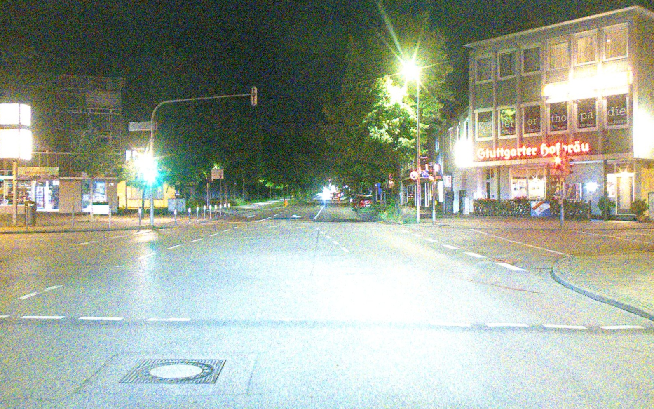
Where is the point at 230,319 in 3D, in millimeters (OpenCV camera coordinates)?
(-1162, 1325, 8093)

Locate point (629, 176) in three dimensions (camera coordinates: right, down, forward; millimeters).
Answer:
(16925, -1484, 37318)

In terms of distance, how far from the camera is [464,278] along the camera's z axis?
12.4 m

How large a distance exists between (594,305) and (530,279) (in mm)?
2893

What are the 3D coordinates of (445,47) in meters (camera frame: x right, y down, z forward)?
(6.98, -8.76, 38.91)

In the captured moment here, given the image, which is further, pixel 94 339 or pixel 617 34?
pixel 617 34

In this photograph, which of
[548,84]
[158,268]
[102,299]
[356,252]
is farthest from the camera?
[548,84]

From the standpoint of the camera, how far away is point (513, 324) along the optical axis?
8059mm

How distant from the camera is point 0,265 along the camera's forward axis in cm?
1469

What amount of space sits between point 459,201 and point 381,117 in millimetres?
15580

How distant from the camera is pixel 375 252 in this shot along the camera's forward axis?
59.8ft

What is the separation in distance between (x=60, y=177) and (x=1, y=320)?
4681 centimetres

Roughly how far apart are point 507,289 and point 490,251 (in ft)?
26.1

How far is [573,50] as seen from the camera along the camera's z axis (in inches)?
1399

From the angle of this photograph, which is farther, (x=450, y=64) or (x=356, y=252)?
(x=450, y=64)

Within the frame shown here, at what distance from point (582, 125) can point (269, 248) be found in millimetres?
22972

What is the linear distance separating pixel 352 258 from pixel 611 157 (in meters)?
22.7

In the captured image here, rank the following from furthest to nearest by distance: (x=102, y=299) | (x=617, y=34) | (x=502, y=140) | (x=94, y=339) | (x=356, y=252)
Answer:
(x=502, y=140)
(x=617, y=34)
(x=356, y=252)
(x=102, y=299)
(x=94, y=339)

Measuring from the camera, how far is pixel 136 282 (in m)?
11.5

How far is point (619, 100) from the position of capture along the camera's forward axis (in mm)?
37587

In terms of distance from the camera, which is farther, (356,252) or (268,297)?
(356,252)

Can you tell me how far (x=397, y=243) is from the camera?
22412mm

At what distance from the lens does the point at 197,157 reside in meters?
57.5
